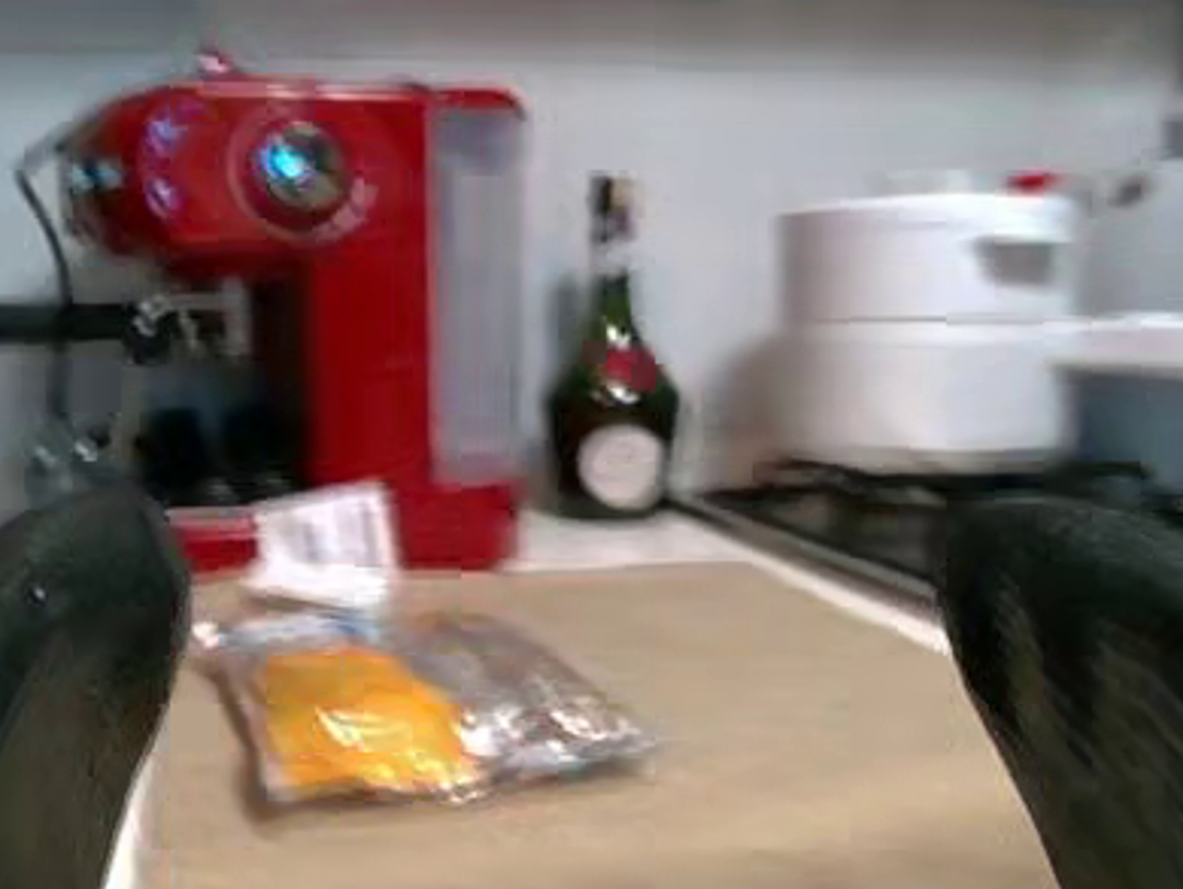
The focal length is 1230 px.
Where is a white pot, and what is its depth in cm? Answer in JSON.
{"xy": [926, 332], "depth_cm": 76.6}
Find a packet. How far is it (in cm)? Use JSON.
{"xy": [398, 711], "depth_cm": 41.0}
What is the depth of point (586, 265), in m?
0.922
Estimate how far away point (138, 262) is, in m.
0.708
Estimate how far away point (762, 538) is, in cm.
78.0
